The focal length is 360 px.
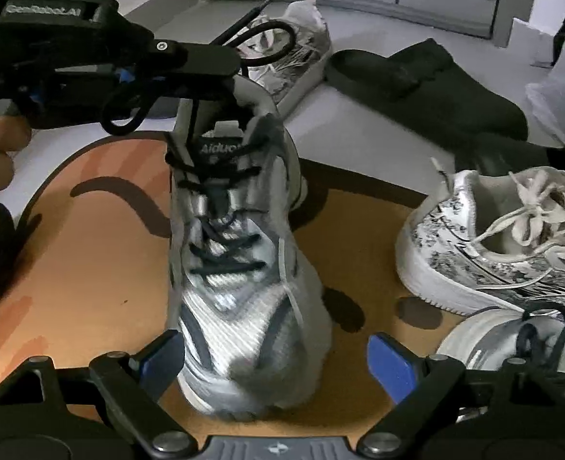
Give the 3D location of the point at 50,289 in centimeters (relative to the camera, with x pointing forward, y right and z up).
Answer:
(33.0, -25.3, -6.1)

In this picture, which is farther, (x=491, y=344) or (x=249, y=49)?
(x=249, y=49)

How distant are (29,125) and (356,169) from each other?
1.069ft

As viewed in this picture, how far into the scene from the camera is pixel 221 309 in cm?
18.4

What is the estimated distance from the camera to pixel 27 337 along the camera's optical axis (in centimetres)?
29.8

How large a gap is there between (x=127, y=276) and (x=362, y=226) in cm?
23.8

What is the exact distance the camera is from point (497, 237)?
0.733ft

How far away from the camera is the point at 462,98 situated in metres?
0.37

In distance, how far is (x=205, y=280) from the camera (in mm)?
190

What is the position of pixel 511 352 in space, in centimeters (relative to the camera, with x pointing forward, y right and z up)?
(15.8, 12.5, -6.4)

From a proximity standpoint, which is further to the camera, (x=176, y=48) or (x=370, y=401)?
(x=370, y=401)

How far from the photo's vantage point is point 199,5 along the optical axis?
2.573ft

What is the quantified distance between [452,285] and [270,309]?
15.9cm

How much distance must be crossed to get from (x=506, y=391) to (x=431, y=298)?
226mm

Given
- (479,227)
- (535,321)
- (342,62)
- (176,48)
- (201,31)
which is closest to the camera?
(176,48)

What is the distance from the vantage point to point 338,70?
1.512 ft

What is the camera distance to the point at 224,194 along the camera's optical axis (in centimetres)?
19.1

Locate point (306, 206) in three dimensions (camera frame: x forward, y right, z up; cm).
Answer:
(36.7, 2.4, 2.4)

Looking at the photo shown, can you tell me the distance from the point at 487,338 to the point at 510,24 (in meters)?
0.69

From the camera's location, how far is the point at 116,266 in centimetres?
34.1

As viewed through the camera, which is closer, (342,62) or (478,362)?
(478,362)

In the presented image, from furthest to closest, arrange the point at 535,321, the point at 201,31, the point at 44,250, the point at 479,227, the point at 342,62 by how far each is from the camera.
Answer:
the point at 201,31 > the point at 342,62 > the point at 44,250 > the point at 479,227 > the point at 535,321

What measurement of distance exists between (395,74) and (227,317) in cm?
35.5
